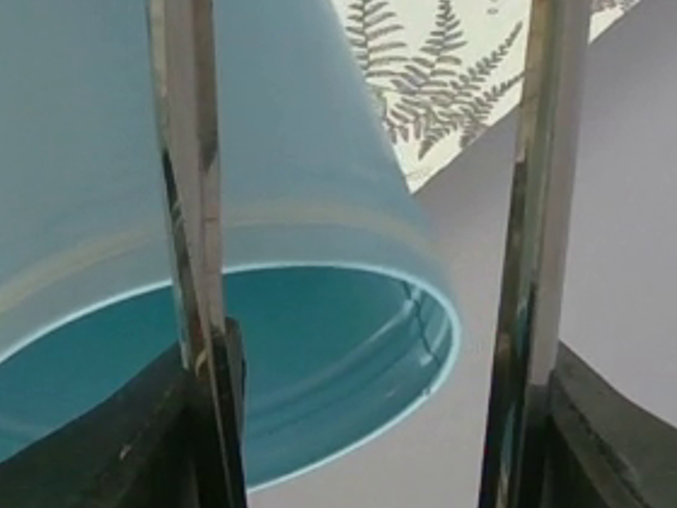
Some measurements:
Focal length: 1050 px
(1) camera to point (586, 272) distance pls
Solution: ~42.0 centimetres
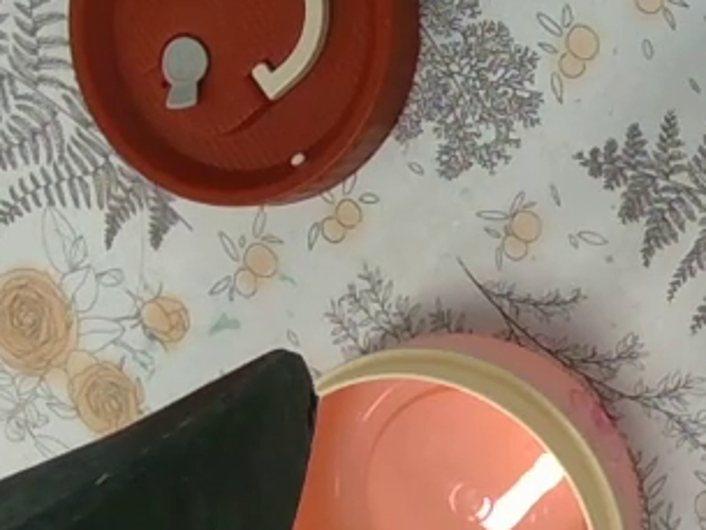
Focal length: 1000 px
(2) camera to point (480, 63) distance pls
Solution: ~31.5 centimetres
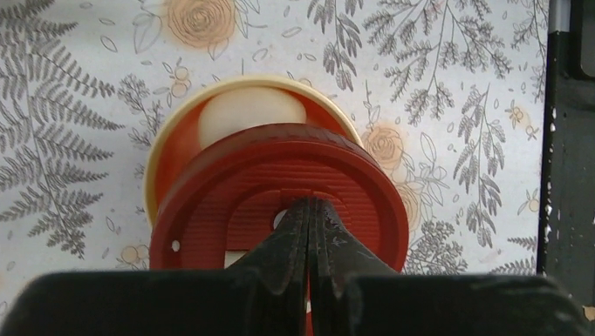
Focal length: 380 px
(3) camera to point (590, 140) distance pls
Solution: ~24.8 centimetres
